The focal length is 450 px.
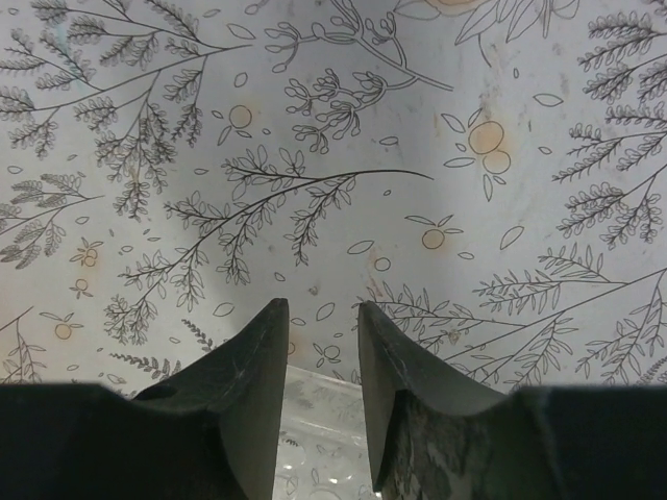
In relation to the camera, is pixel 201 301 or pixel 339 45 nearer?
pixel 339 45

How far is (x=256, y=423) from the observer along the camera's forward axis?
8.2cm

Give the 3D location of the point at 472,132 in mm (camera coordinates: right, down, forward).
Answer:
(51, -43, 168)

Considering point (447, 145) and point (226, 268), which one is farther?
point (226, 268)

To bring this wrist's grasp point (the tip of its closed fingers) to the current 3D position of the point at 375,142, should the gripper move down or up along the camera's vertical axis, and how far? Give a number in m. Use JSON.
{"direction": "up", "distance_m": 0.061}

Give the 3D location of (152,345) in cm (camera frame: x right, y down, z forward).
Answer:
(-8.4, 4.4, 20.7)

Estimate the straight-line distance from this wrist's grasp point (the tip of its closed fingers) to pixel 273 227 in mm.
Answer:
52

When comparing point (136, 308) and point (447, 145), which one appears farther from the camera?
point (136, 308)

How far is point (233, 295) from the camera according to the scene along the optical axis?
195 millimetres

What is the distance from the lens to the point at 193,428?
45 mm

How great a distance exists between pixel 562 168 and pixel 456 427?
0.490ft

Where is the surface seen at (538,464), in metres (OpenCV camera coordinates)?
(0.014, 0.015, 0.031)

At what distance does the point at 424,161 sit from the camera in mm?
172

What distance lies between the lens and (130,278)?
0.657ft

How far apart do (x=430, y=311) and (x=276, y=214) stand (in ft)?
0.25

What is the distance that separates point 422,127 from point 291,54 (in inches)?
2.22

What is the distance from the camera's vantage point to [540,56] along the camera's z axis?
0.16 meters

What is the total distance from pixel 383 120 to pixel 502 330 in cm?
9.7

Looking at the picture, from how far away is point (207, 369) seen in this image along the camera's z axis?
0.09 metres

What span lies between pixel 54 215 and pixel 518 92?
19.8 centimetres

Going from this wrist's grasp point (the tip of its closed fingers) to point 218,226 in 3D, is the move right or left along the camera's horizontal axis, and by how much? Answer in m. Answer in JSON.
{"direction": "left", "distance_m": 0.045}

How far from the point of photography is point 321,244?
18.5cm

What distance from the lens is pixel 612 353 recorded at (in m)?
0.18

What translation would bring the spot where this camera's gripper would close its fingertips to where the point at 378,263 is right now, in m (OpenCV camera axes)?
(0.022, -0.015, 0.035)
